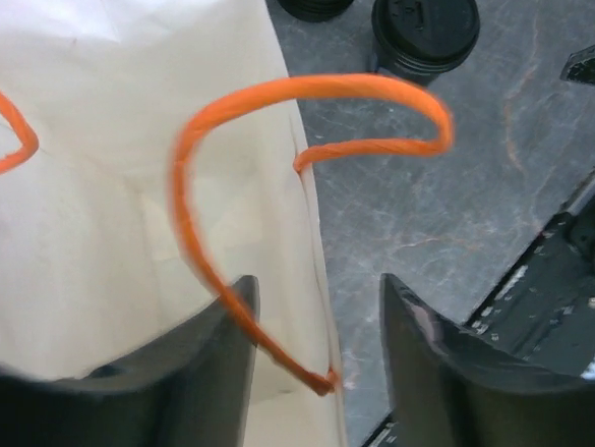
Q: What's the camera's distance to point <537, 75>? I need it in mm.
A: ~460 mm
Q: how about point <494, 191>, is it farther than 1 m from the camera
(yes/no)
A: no
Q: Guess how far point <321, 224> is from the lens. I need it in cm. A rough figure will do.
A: ~42 cm
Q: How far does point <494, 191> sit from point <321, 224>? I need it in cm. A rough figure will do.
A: ~18 cm
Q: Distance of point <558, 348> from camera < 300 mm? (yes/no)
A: no
